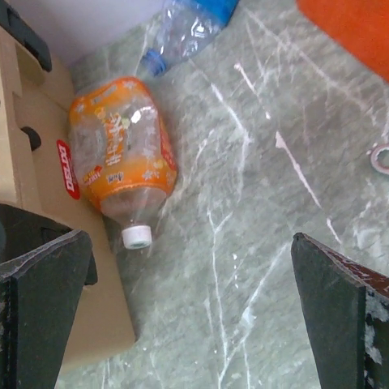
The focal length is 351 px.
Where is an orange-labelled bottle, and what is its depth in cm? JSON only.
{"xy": [121, 162], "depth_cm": 36.5}
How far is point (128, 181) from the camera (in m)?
0.360
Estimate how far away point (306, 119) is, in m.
0.389
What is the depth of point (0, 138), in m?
0.273
